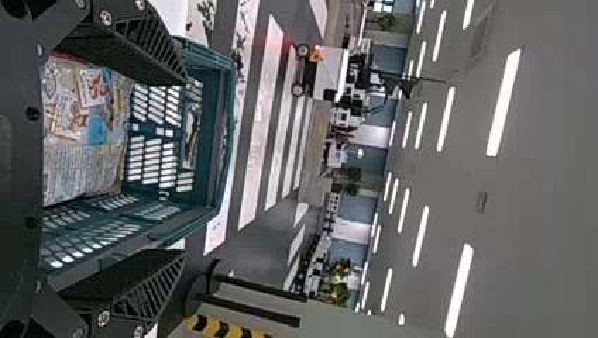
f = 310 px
(1) Tell me how far into the scene the spot at pixel 542,227 sits, measured from the camera. Report lengths in meters. Number only.
Solution: 2.50
(2) Tell me how far into the scene the snack bag at pixel 81,165 sits, measured from the camera. Report lengths in meters. Number only.
Solution: 0.32
(3) Tell me how far into the scene the spot at pixel 375,233 sits, measured from the camera. Report lengths in meters. Number only.
Solution: 13.07
(4) Tell me how far into the scene the spot at pixel 75,252 sits, measured from the camera. Report lengths in meters. Number only.
Solution: 0.25
(5) Tell me how far into the scene the spot at pixel 547,309 sits, measured from the camera. Report lengths in meters. Number only.
Solution: 2.27
(6) Tell me how far into the scene the spot at pixel 491,52 sits, measured from the camera. Report lengths in meters. Number only.
Solution: 4.36
(7) How far does the camera sit from the spot at pixel 287,235, in meters? Number only.
Solution: 6.22
(8) Estimate how far from the lens the spot at pixel 504,220 is. Report lengths in meters. Number only.
Solution: 3.12
